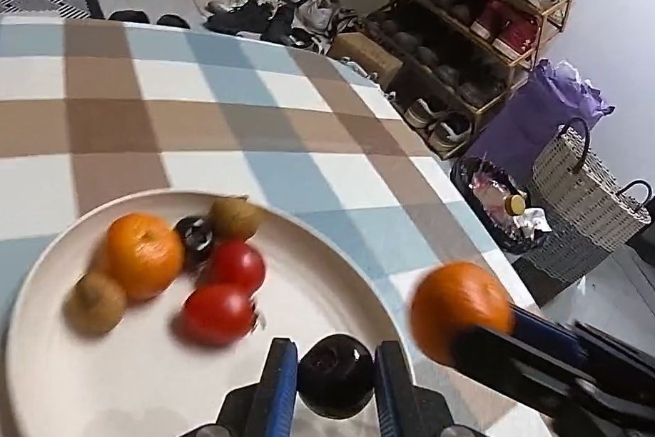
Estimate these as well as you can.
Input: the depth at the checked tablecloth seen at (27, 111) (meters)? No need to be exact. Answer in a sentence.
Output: The z-distance from the camera to the checked tablecloth seen at (27, 111) is 0.27 m.
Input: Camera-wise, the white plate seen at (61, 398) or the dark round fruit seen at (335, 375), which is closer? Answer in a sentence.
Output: From the camera's viewpoint, the closer of the white plate seen at (61, 398) and the dark round fruit seen at (335, 375) is the dark round fruit.
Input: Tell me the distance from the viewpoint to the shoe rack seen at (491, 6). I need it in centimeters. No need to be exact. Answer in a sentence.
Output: Measured from the camera, the shoe rack seen at (491, 6) is 153 cm away.
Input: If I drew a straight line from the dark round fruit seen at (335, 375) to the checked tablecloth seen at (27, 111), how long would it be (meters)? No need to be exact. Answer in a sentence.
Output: The dark round fruit seen at (335, 375) and the checked tablecloth seen at (27, 111) are 0.32 m apart.
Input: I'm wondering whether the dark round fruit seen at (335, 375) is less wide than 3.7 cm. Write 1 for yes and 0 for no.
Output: 1
